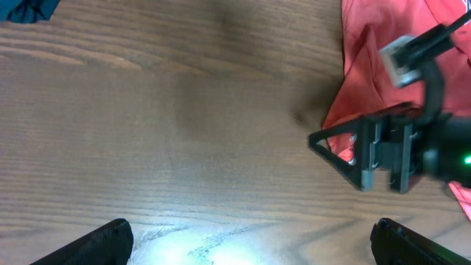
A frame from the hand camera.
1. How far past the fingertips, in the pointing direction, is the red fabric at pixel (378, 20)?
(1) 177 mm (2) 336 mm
2
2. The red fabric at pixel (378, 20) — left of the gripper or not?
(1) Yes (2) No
2
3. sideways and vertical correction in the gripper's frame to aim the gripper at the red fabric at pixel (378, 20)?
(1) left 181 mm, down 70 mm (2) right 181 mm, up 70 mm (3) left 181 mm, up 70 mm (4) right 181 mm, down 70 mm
2
